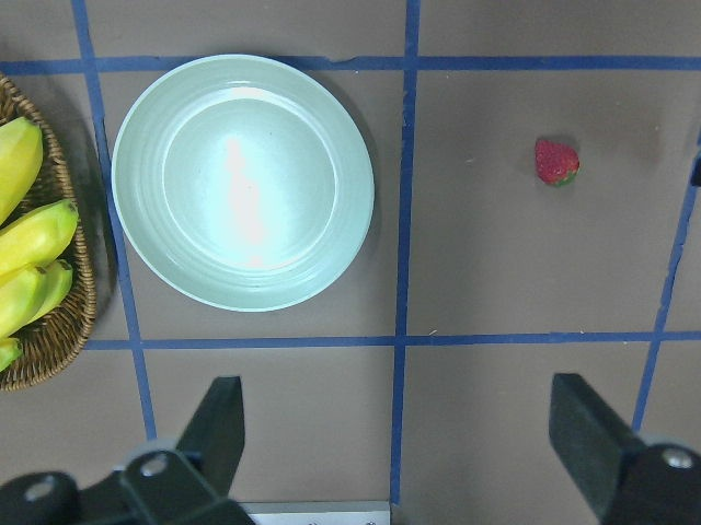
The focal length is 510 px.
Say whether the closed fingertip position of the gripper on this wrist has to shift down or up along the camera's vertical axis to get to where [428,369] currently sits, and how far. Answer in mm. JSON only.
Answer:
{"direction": "down", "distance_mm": 63}

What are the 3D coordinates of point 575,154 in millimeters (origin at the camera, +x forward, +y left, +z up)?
(393, -166, 82)

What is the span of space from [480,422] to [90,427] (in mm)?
379

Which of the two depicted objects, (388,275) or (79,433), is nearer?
(388,275)

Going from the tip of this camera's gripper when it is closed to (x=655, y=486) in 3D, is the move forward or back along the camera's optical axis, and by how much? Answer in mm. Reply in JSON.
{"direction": "back", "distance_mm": 69}

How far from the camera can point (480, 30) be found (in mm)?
377

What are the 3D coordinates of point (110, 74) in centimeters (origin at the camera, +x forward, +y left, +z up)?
(38.0, 18.5, 13.9)

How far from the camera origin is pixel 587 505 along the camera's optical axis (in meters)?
0.549

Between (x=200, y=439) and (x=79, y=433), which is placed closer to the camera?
(x=200, y=439)

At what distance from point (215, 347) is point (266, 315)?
0.058m

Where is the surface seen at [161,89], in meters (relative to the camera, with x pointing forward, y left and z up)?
(0.364, 0.140, 0.122)

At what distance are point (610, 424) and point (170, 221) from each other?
0.368m

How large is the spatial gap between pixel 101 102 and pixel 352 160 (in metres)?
0.195

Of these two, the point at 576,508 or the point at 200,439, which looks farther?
the point at 576,508

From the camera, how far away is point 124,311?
450mm

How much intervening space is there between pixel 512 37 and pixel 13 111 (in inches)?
14.41

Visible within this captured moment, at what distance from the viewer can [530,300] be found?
458 millimetres

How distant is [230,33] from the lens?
0.372m

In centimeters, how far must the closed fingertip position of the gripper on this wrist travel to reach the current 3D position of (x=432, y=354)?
32.5

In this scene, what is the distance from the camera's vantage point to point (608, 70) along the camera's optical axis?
38.9 cm

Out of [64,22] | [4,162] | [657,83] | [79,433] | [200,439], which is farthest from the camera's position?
[79,433]

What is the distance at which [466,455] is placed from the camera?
51.9 centimetres

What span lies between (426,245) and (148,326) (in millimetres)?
256

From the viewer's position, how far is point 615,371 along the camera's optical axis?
19.18 inches

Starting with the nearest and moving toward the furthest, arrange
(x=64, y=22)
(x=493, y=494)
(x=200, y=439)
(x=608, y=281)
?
(x=200, y=439) → (x=64, y=22) → (x=608, y=281) → (x=493, y=494)

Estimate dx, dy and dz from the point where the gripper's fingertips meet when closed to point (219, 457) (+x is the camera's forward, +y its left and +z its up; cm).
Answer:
(-3.8, 4.4, -0.8)

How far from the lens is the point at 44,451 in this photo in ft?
1.650
